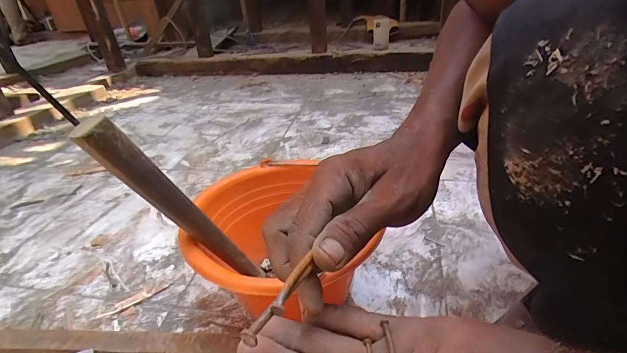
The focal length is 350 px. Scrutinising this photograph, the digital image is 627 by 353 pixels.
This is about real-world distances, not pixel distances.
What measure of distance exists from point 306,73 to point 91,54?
160.1 cm

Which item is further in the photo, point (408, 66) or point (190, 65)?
point (190, 65)

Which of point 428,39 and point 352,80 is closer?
point 352,80

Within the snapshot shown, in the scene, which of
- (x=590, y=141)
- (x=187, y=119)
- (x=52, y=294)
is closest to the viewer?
(x=590, y=141)

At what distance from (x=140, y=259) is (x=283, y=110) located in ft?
2.32

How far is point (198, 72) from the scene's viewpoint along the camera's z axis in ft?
5.34

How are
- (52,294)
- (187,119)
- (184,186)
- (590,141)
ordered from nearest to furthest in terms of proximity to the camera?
(590,141), (52,294), (184,186), (187,119)

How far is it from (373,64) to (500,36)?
4.287 feet

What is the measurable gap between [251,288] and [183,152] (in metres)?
0.72

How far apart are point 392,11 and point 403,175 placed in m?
2.21

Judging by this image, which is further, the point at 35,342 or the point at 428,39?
the point at 428,39

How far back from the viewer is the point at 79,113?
1.34 metres

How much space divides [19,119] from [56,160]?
34.5 centimetres

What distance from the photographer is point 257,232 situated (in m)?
0.56

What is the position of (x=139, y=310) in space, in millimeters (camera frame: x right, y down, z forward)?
(-264, 203, 524)

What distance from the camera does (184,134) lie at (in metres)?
1.08

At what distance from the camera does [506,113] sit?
0.16 metres

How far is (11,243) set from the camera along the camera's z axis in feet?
2.26

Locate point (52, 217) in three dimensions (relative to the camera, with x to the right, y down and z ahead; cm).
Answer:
(-57.3, 9.0, 75.8)

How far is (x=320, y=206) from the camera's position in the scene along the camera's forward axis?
205 millimetres

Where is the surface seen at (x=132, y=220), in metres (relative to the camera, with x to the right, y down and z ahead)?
(-0.372, 0.091, 0.712)

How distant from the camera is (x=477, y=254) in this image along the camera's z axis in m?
0.56

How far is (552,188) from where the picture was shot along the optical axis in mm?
155
